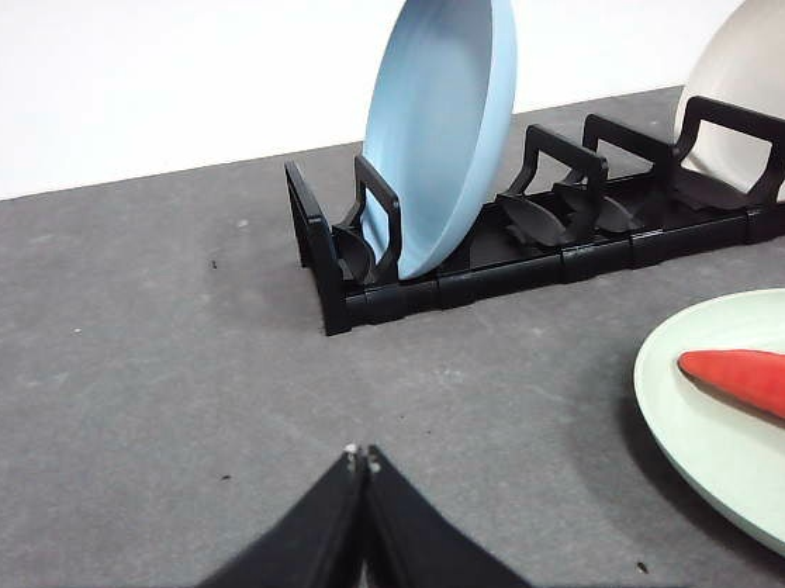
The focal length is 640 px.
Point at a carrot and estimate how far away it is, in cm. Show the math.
Pixel: (760, 379)
Endpoints: (737, 398), (753, 350)
Apparent span = sqrt((753 - 737)^2 + (398 - 350)^2) = 51 px
Real span ≈ 2.4 cm
Depth = focal length * real span / apparent span = 640 * 2.4 / 51 = 30.1 cm
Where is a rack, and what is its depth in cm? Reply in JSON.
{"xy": [584, 228], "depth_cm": 42.2}
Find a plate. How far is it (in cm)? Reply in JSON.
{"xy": [735, 453], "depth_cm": 28.3}
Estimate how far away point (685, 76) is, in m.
0.841
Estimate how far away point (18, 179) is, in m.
0.701
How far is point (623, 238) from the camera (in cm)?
42.9
